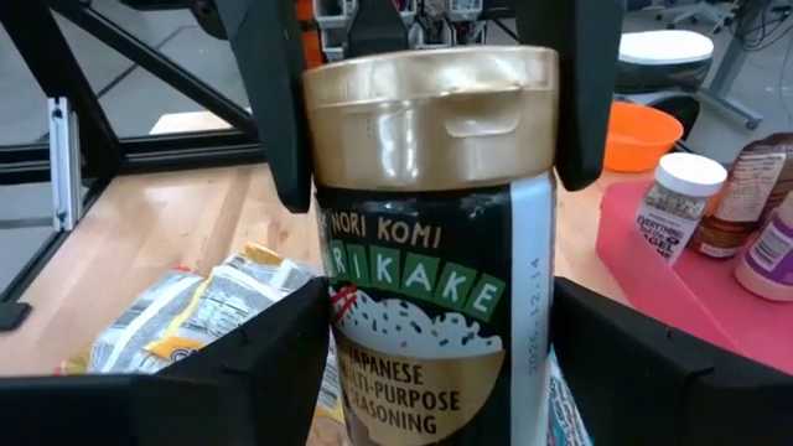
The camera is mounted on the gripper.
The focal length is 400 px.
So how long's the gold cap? about 0.048m
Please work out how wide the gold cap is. about 0.023m
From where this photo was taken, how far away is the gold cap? about 0.068m
